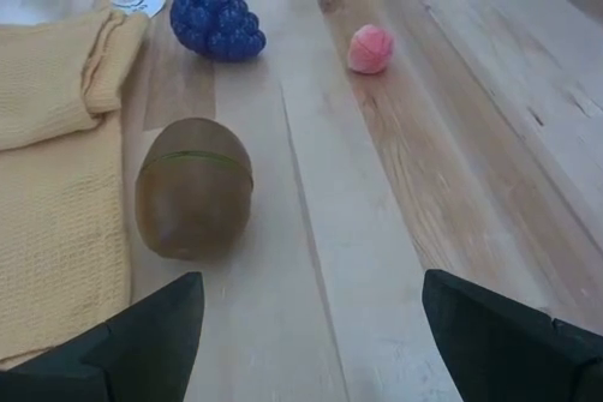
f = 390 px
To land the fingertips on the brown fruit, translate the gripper 4.3 cm left, 1.6 cm up and 5.5 cm forward.
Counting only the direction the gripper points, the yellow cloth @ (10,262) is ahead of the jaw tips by 6.7 cm.
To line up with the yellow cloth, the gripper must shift left.
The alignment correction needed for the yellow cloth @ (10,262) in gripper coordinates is 13.6 cm left and 2.7 cm down.
